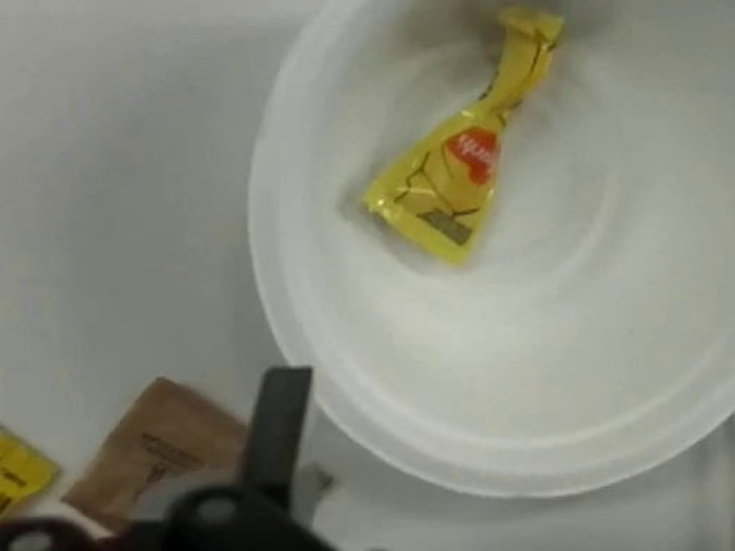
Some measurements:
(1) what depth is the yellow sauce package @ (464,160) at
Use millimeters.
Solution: approx. 296 mm
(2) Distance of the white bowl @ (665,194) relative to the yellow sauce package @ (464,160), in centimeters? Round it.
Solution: approx. 6 cm
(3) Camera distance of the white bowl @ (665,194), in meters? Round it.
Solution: approx. 0.31 m
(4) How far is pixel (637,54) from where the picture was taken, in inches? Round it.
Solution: approx. 12 in
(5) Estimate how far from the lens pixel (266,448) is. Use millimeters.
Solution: approx. 131 mm
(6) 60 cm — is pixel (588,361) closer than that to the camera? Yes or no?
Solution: yes
